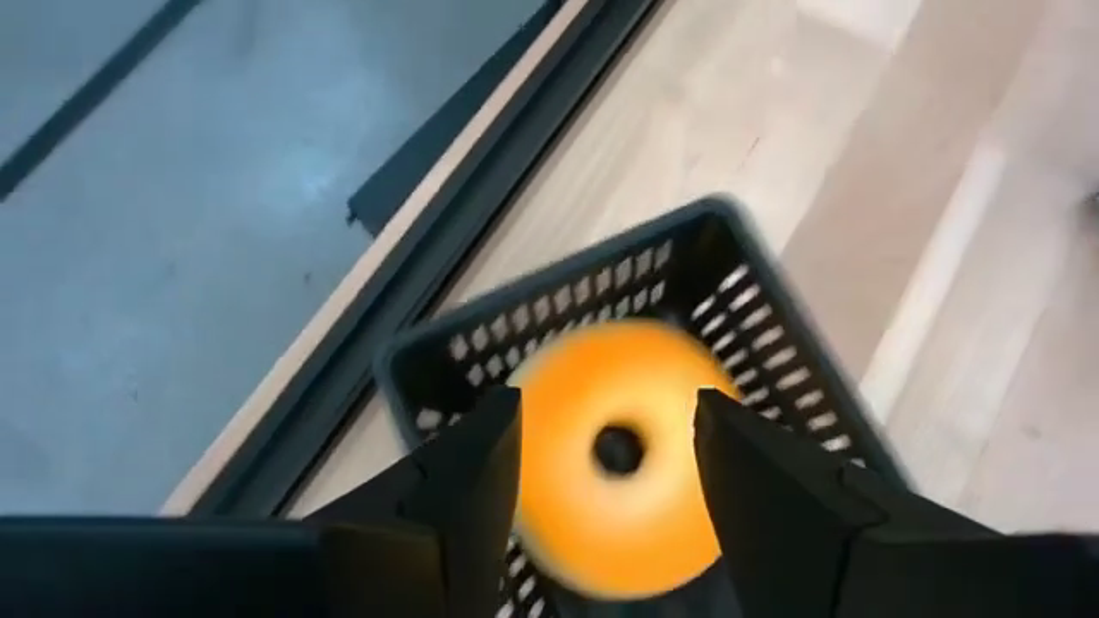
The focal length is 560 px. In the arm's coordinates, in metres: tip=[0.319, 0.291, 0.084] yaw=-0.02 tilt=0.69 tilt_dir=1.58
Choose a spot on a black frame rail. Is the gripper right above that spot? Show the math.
Black frame rail: pixel (261, 479)
Where the gripper would land: (597, 438)
Error right in the picture ~ -0.111 m
Error up in the picture ~ -0.008 m
Picture right, in the arm's axes = (cos(yaw), sin(yaw)) = (cos(-0.02), sin(-0.02)) = (1.000, -0.020)
Picture up, in the arm's axes = (-sin(yaw), cos(yaw)) = (0.020, 1.000)
Move = error right * picture right + error up * picture up = -0.111 * (1.000, -0.020) + (-0.008) * (0.020, 1.000) = (-0.111, -0.006) m
Goal = tip + move = (0.319, 0.291) + (-0.111, -0.006) = (0.208, 0.285) m
Length of the move = sqrt((-0.111)**2 + (-0.006)**2) = 0.111 m
Lined up (within 0.02 m)? 0.111 >= 0.02, so no
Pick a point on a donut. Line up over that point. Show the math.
Donut: pixel (612, 517)
Where the gripper would land: (597, 438)
Error right in the picture ~ 0.003 m
Error up in the picture ~ -0.020 m
Picture right, in the arm's axes = (cos(yaw), sin(yaw)) = (cos(-0.02), sin(-0.02)) = (1.000, -0.020)
Picture up, in the arm's axes = (-sin(yaw), cos(yaw)) = (0.020, 1.000)
Move = error right * picture right + error up * picture up = 0.003 * (1.000, -0.020) + (-0.020) * (0.020, 1.000) = (0.003, -0.020) m
Goal = tip + move = (0.319, 0.291) + (0.003, -0.020) = (0.322, 0.271) m
Length of the move = sqrt(0.003**2 + (-0.020)**2) = 0.02022 m
Already lined up (within 0.02 m)? 0.02022 >= 0.02, so no
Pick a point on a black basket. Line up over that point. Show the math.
Black basket: pixel (680, 272)
Where the gripper would land: (597, 438)
Error right in the picture ~ 0.031 m
Error up in the picture ~ 0.058 m
Picture right, in the arm's axes = (cos(yaw), sin(yaw)) = (cos(-0.02), sin(-0.02)) = (1.000, -0.020)
Picture up, in the arm's axes = (-sin(yaw), cos(yaw)) = (0.020, 1.000)
Move = error right * picture right + error up * picture up = 0.031 * (1.000, -0.020) + 0.058 * (0.020, 1.000) = (0.032, 0.057) m
Goal = tip + move = (0.319, 0.291) + (0.032, 0.057) = (0.351, 0.348) m
Length of the move = sqrt(0.032**2 + 0.057**2) = 0.065 m
Already lined up (within 0.02 m)? 0.065 >= 0.02, so no
